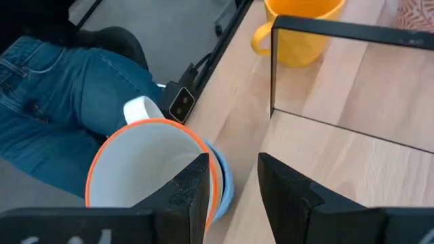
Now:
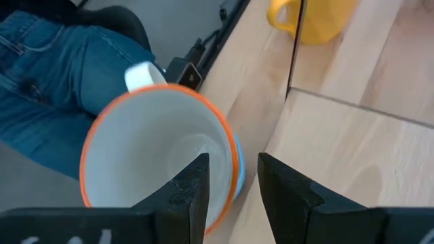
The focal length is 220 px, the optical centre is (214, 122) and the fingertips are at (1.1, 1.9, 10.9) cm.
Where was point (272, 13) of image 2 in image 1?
[256, 40]
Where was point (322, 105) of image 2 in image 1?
[302, 125]
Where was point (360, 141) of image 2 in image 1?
[336, 157]
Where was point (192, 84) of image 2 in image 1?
[186, 105]
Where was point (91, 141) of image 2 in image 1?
[97, 161]
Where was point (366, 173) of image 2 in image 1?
[341, 187]
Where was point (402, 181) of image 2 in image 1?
[373, 194]
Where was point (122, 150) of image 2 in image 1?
[122, 172]
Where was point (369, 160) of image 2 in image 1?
[344, 175]
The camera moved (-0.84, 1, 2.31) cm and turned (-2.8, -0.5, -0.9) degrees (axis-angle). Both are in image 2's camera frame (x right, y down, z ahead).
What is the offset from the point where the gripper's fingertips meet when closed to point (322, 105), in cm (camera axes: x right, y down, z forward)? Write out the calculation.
In image 1: (302, 125)
Lens distortion: small
Without the rotation = (302, 125) rotated by (2.8, 0.5, 0.9) degrees = (304, 116)
Parallax in x = 304 - 322 = -18 px
Pixels from centre = 304 - 214 = 90 px
Depth = (focal length * move right - pixels from centre * move ahead) / parallax = (220 * (-0.84) - 90 * 2.31) / (-18) = (-184.8 - 207.9) / (-18) = -392.7 / (-18) = 21.8 cm
Right of the camera = (x - centre x) * depth / focal length = (322 - 214) * 21.8 / 220 = 10.7 cm
Down from the camera = (y - centre y) * depth / focal length = (105 - 122) * 21.8 / 220 = -1.7 cm
Offset = (right, down, depth) - fingertips = (10.7, -1.7, 21.8) - (1.1, 1.9, 10.9) = (9.6, -3.6, 10.9) cm
If I closed now, would that point be between the fingertips? no
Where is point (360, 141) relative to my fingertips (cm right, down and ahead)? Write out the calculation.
In image 1: (336, 157)
Lens distortion: small
Without the rotation = (336, 157) rotated by (2.8, 0.5, 0.9) degrees = (337, 148)
Parallax in x = 337 - 360 = -23 px
Pixels from centre = 337 - 214 = 123 px
Depth = (focal length * move right - pixels from centre * move ahead) / parallax = (220 * (-0.84) - 123 * 2.31) / (-23) = (-184.8 - 284.13) / (-23) = -468.93 / (-23) = 20.4 cm
Right of the camera ~ 13.8 cm
Down from the camera ~ 1.7 cm
Offset = (right, down, depth) - fingertips = (13.8, 1.7, 20.4) - (1.1, 1.9, 10.9) = (12.7, -0.2, 9.5) cm
If I closed now, would that point be between the fingertips? no
